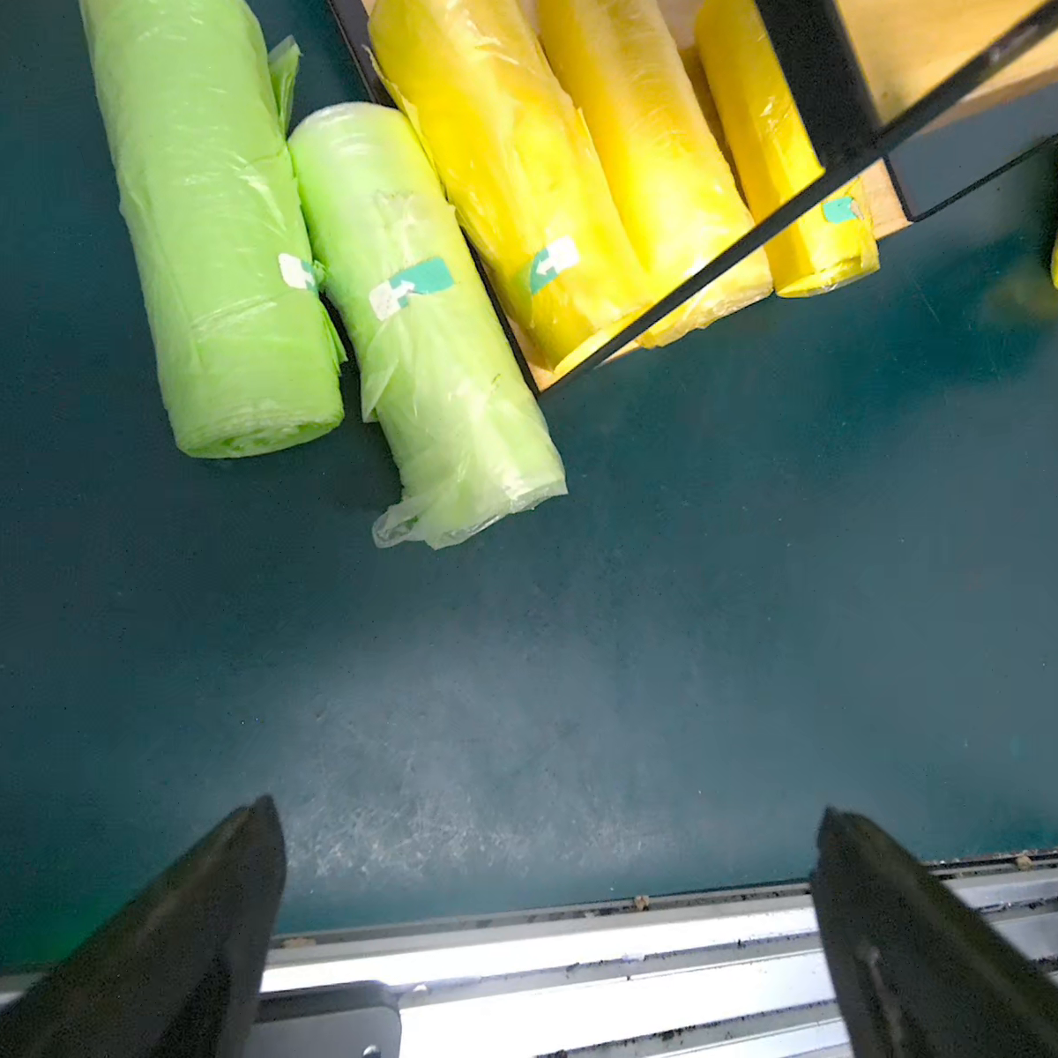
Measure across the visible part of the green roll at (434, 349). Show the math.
True size ~ 14.1 cm
Opposite edges: (383, 107), (474, 532)
Size in the image = sqrt((474 - 383)**2 + (532 - 107)**2) = 435 px
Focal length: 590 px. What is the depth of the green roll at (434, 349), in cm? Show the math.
Distance from the camera = focal length * true size / size in the image = 590 * 14.1 / 435 = 19.1 cm
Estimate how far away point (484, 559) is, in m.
0.244
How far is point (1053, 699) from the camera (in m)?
0.373
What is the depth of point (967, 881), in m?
0.327
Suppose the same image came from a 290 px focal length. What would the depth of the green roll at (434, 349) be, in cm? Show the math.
Distance from the camera = focal length * true size / size in the image = 290 * 14.1 / 435 = 9.4 cm
